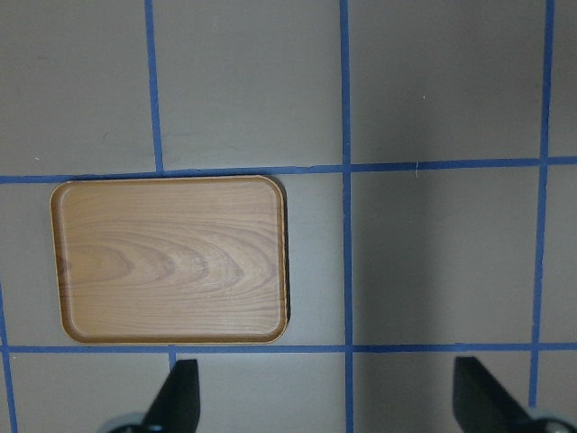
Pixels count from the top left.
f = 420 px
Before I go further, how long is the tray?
12.4 inches
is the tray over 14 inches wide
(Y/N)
N
